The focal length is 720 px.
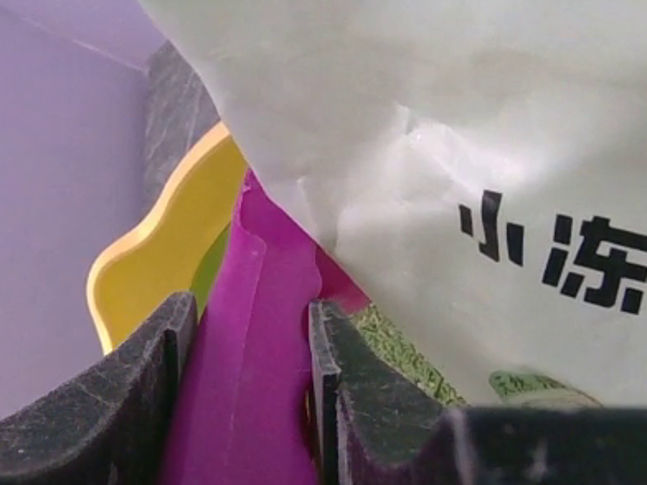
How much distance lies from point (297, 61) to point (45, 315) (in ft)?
1.97

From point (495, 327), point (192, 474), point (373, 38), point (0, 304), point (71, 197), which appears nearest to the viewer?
point (192, 474)

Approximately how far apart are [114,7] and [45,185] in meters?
0.20

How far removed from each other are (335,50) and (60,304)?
2.009ft

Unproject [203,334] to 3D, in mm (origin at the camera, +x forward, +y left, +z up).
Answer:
(130, 22, -17)

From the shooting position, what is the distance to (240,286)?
0.14m

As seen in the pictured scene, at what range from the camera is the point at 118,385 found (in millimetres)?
101

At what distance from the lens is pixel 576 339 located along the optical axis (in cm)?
13.7

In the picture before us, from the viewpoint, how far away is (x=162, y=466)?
107 millimetres

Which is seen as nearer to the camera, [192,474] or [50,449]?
[50,449]

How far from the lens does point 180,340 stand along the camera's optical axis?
132 mm

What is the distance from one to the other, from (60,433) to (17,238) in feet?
2.11

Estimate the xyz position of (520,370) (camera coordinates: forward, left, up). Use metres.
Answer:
(0.146, -0.039, -0.026)

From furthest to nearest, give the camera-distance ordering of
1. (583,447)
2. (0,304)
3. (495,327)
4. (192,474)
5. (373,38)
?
(0,304) > (495,327) > (373,38) > (192,474) > (583,447)

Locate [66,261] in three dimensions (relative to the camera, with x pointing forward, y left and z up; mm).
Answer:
(694, 254, -19)

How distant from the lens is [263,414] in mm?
110

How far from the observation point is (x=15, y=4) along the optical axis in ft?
2.35

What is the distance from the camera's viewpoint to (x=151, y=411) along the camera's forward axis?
109 mm

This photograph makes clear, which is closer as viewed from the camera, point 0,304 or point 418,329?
point 418,329

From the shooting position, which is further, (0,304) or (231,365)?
(0,304)

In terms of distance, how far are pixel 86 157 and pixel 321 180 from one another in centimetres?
65.6

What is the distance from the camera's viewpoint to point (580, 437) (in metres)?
0.04

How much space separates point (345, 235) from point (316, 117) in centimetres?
2.8
